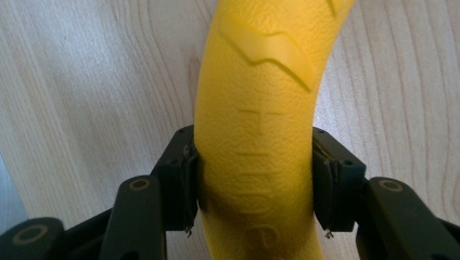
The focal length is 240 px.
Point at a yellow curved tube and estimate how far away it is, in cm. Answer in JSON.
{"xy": [272, 36], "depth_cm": 5.4}
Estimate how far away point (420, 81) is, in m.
0.104
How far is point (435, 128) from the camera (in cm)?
10.7
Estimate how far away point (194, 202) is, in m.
0.077
